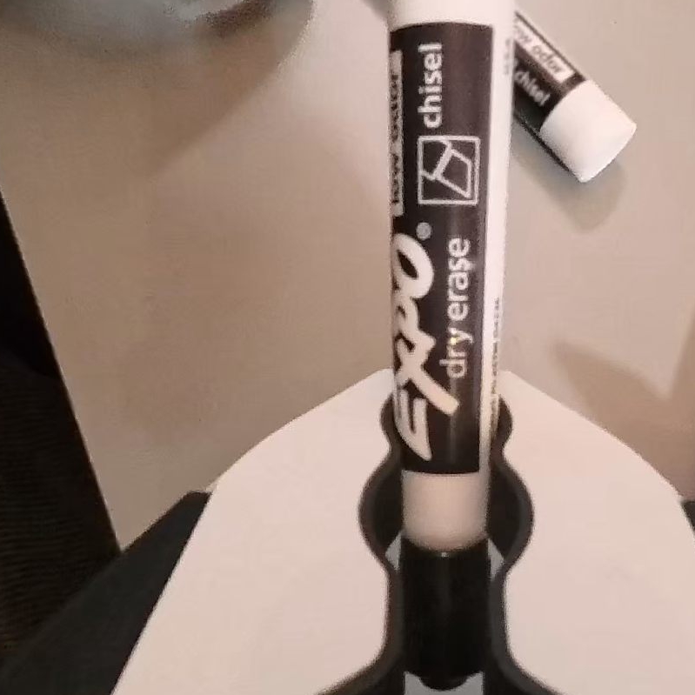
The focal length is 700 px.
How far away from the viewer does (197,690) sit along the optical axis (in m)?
0.069

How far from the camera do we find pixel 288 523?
91 mm

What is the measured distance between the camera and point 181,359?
19.0 centimetres

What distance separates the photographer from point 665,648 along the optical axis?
0.222ft

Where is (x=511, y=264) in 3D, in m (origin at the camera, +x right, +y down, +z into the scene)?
(0.045, -0.021, 0.184)

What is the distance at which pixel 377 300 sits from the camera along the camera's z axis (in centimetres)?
18.7

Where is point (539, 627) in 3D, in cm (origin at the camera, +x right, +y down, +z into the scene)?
(2.1, 3.1, 7.2)

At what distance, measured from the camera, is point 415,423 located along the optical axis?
0.108m

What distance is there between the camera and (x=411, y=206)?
0.103m

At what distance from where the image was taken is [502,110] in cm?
10.1

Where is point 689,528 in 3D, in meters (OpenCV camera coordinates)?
(0.045, 0.024, 0.084)

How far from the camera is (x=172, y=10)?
212 millimetres
